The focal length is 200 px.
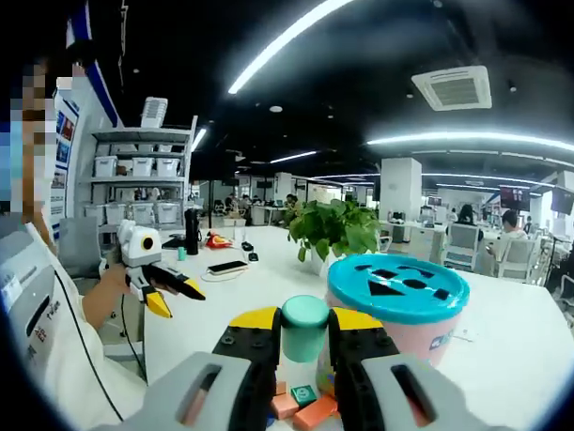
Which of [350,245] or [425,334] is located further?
[350,245]

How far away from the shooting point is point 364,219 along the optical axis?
0.690 metres

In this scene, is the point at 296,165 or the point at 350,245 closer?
the point at 350,245

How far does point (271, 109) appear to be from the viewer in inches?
129.41

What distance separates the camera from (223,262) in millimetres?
843

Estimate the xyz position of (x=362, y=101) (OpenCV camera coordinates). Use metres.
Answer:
(1.171, -1.831, 2.611)

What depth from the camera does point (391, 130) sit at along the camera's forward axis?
342.3 centimetres

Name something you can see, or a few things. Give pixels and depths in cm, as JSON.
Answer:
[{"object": "bucket", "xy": [396, 304], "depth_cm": 15.6}, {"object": "plant", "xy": [333, 231], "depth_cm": 66.1}, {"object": "teal cylinder", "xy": [304, 327], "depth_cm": 10.0}]

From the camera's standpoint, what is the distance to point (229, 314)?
17.55 inches

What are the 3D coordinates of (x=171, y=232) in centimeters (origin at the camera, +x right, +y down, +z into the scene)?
(-95.2, 13.3, 141.9)

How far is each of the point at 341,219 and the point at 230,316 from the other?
478mm

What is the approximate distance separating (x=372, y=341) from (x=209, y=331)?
16.48 inches

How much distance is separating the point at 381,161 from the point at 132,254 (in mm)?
6338

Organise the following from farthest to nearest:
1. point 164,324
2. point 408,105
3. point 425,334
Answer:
point 408,105
point 164,324
point 425,334

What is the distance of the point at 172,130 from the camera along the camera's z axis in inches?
74.03

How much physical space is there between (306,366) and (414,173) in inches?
237.60

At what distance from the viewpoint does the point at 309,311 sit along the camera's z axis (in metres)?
0.110

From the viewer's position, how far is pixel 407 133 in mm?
3295
